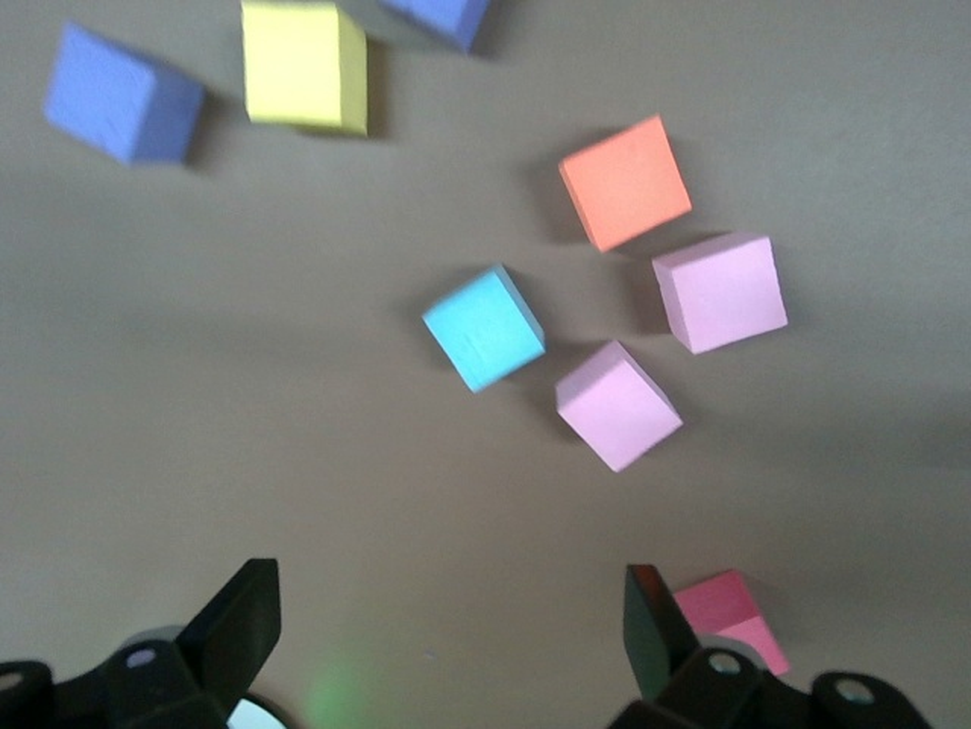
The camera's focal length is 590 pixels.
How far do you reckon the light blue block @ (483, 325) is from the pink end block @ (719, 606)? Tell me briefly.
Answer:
Straight line: 30.5 cm.
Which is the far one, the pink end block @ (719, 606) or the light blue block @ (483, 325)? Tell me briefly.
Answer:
the pink end block
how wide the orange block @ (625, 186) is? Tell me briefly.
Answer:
I'd say 6.4 cm.
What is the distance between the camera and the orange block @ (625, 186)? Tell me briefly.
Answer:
36.2 cm or so.
